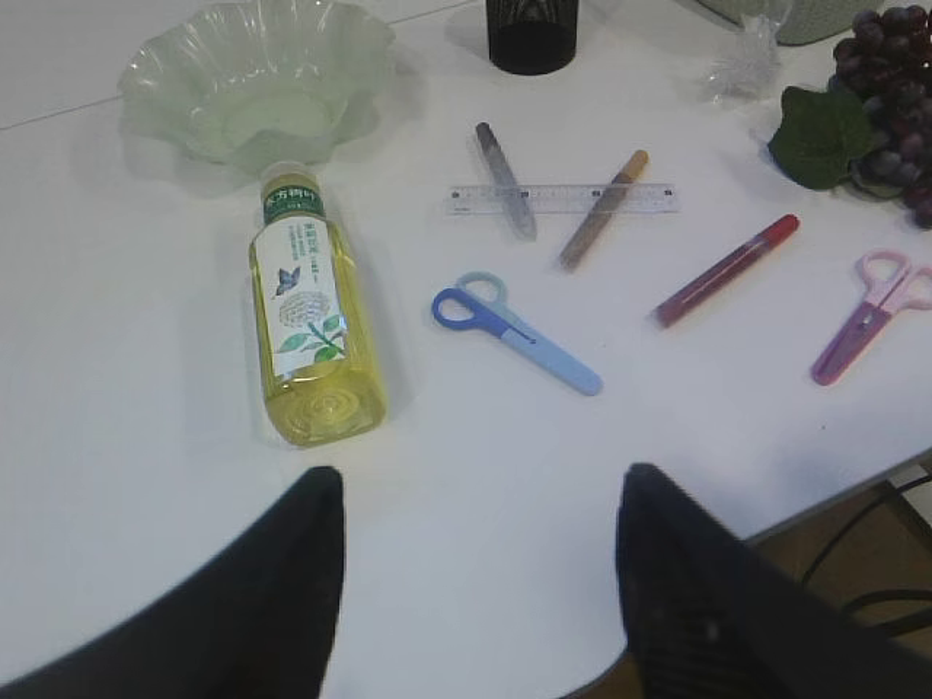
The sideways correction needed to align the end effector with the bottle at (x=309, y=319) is 8.9 centimeters to the left.
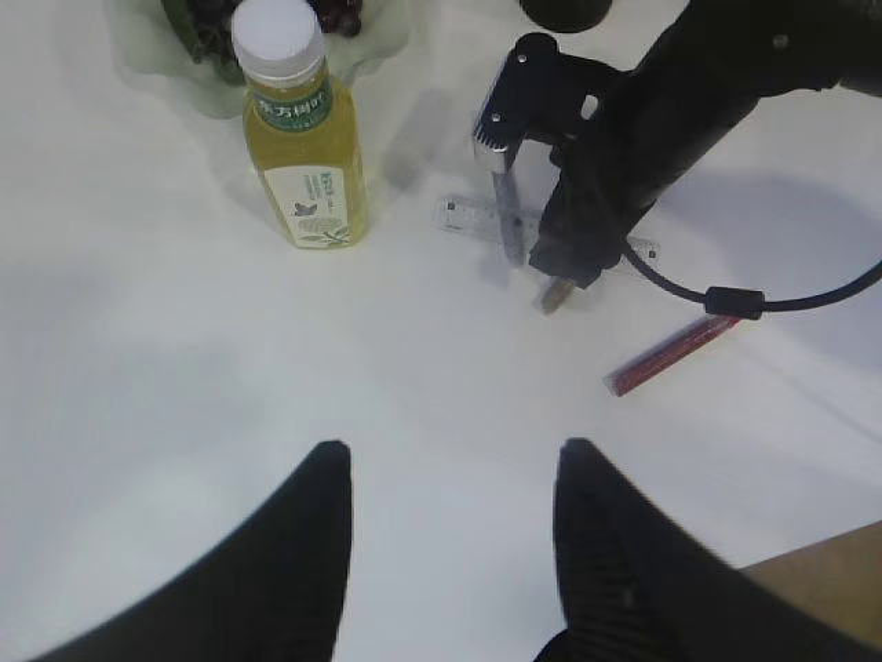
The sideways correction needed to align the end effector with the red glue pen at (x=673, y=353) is 15.7 centimeters to the right.
